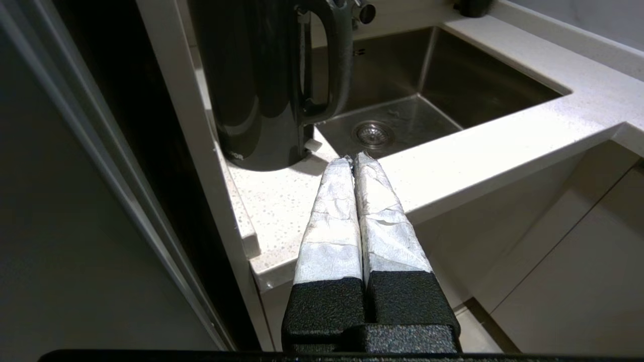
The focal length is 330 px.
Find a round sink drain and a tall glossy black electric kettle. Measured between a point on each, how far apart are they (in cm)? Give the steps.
Round sink drain: at (374, 134), depth ≈ 87.3 cm
Tall glossy black electric kettle: at (251, 31), depth ≈ 32.0 cm
Gap across the image ≈ 20.8 cm
Depth gap = 87.3 - 32.0 = 55.3 cm
Distance = √(gap across the image² + depth gap²) = √(20.8² + 55.3²) = 59.1 cm
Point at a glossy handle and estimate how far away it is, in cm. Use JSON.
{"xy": [340, 66], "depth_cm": 33.3}
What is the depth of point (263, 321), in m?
0.467
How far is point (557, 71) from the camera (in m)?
0.687
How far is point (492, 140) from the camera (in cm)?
51.6
